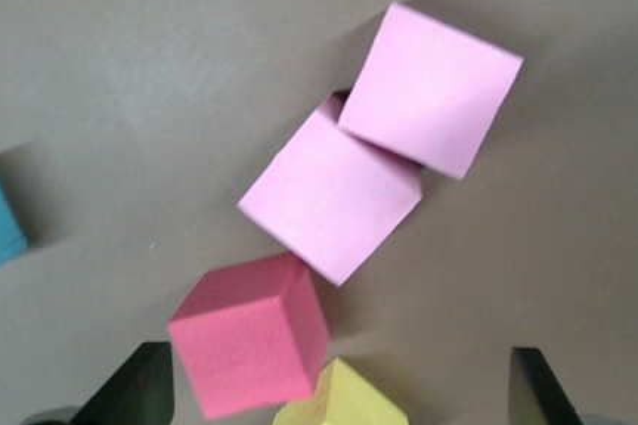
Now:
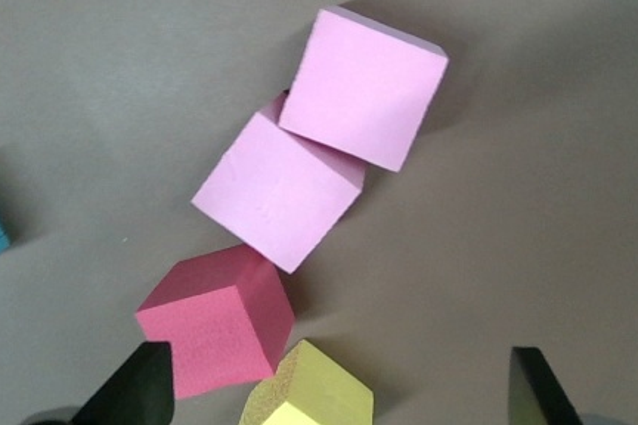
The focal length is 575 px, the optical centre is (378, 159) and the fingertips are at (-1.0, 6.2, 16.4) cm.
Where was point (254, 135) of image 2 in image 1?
[310, 134]
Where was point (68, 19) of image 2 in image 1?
[108, 10]
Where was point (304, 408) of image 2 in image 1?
out of view
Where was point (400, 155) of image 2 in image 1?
[467, 161]
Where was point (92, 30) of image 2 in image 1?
[132, 21]
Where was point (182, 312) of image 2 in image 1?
[218, 323]
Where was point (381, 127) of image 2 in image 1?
[448, 130]
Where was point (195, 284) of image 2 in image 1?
[231, 294]
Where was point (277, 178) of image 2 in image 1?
[332, 182]
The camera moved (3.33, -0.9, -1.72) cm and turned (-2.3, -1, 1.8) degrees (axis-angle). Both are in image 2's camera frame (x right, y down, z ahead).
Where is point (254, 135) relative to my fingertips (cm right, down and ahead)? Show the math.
Match in image 1: (310, 134)
Lens distortion: small
Corrected for the turn = (310, 134) rotated by (2.3, 1, -1.8) degrees = (319, 113)
Shift in x = 319 − 254 = 65 px
Pixels from centre = 319 − 378 = -59 px
Depth = (focal length × move right − pixels from centre × move ahead) / shift = (575 × 3.33 − (-59) × (-1.72)) / 65 = (1914.75 − 101.48) / 65 = 1813.27 / 65 = 27.9 cm
Right of the camera = (x − centre x) × depth / focal length = (254 − 378) × 27.9 / 575 = -6.0 cm
Down from the camera = (y − centre y) × depth / focal length = (135 − 159) × 27.9 / 575 = -1.2 cm
From the fingertips = (right, down, depth) − fingertips = (-6.0, -1.2, 27.9) − (-1.0, 6.2, 16.4) = (-5.0, -7.4, 11.5) cm
Is that point where the fingertips would close? no
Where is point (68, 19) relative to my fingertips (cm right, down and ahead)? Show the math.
Match in image 1: (108, 10)
Lens distortion: small
Corrected for the turn = (108, 10) rotated by (2.3, 1, -1.8) degrees = (112, -5)
Shift in x = 112 − 68 = 44 px
Pixels from centre = 112 − 378 = -266 px
Depth = (focal length × move right − pixels from centre × move ahead) / shift = (575 × 3.33 − (-266) × (-1.72)) / 44 = (1914.75 − 457.52) / 44 = 1457.23 / 44 = 33.1 cm
Right of the camera ≈ -18.1 cm
Down from the camera ≈ -8.1 cm
From the fingertips = (right, down, depth) − fingertips = (-18.1, -8.1, 33.1) − (-1.0, 6.2, 16.4) = (-17.1, -14.3, 16.7) cm
Is that point where the fingertips would close? no
